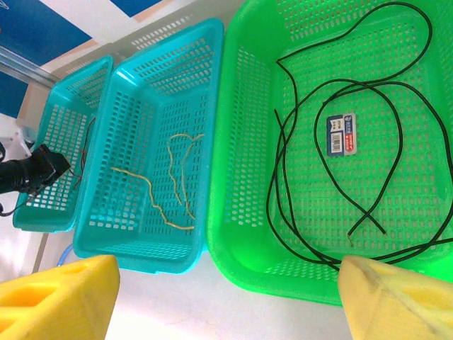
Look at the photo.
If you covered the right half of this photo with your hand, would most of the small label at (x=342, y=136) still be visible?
no

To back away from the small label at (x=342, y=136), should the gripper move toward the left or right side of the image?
left

